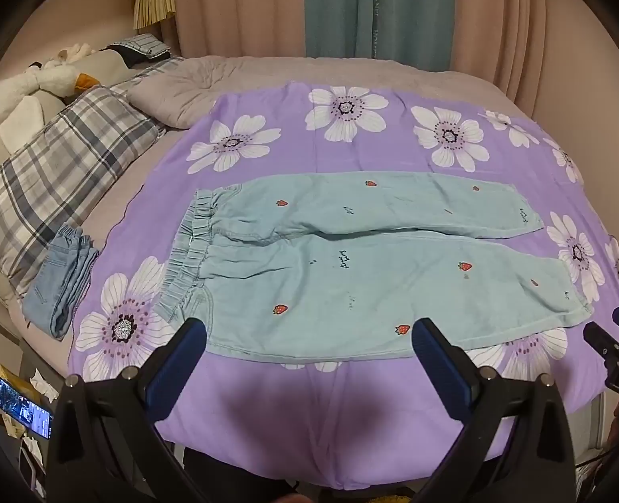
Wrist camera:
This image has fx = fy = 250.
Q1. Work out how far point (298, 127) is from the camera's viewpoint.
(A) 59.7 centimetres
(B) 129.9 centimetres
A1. A

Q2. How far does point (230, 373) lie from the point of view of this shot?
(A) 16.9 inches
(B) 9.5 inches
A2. B

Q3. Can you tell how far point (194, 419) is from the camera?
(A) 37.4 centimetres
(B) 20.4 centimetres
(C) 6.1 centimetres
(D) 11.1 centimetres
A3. B

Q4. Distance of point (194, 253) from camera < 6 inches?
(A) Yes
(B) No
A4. B

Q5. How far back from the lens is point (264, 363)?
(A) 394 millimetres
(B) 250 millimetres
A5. B

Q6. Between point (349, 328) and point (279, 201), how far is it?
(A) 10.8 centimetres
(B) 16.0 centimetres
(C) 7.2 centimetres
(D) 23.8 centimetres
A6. D

